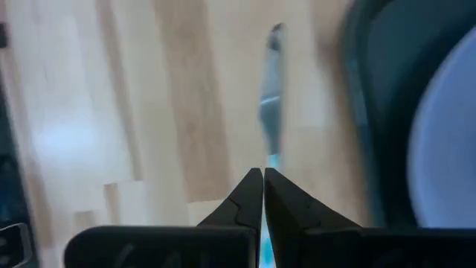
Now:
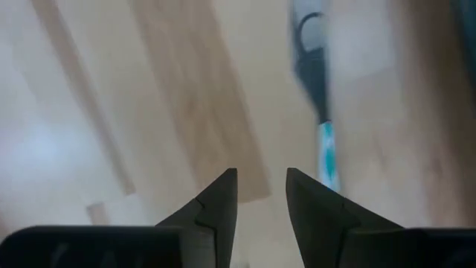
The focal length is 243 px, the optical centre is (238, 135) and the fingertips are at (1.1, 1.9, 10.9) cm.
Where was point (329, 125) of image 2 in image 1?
[276, 156]
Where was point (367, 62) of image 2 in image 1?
[307, 119]
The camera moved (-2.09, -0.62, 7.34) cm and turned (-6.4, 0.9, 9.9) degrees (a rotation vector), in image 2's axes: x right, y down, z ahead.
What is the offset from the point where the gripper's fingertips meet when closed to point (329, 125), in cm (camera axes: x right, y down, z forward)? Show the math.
Same point in image 1: (276, 156)
Lens distortion: small
With the camera's turn undone = (276, 156) rotated by (6.4, -0.9, -9.9) degrees = (273, 122)
Shift in x = 273 - 329 = -56 px
Pixels from centre = 273 - 238 = 35 px
Depth = (focal length · move right - pixels from centre · move ahead) / shift = (243 · (-2.09) - 35 · 7.34) / (-56) = (-507.87 - 256.9) / (-56) = -764.77 / (-56) = 13.7 cm
Right of the camera = (x - centre x) · depth / focal length = (329 - 238) · 13.7 / 243 = 5.1 cm
Down from the camera = (y - centre y) · depth / focal length = (125 - 135) · 13.7 / 243 = -0.6 cm
Offset = (right, down, depth) - fingertips = (5.1, -0.6, 13.7) - (1.1, 1.9, 10.9) = (4.0, -2.5, 2.8) cm
Between the fingers? no
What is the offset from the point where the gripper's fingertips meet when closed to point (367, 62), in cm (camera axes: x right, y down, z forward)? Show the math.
Same point in image 1: (307, 119)
Lens distortion: small
With the camera's turn undone = (307, 119) rotated by (6.4, -0.9, -9.9) degrees = (298, 80)
Shift in x = 298 - 367 = -69 px
Pixels from centre = 298 - 238 = 60 px
Depth = (focal length · move right - pixels from centre · move ahead) / shift = (243 · (-2.09) - 60 · 7.34) / (-69) = (-507.87 - 440.4) / (-69) = -948.27 / (-69) = 13.7 cm
Right of the camera = (x - centre x) · depth / focal length = (367 - 238) · 13.7 / 243 = 7.3 cm
Down from the camera = (y - centre y) · depth / focal length = (62 - 135) · 13.7 / 243 = -4.1 cm
Offset = (right, down, depth) - fingertips = (7.3, -4.1, 13.7) - (1.1, 1.9, 10.9) = (6.2, -6.0, 2.8) cm
Between the fingers? no
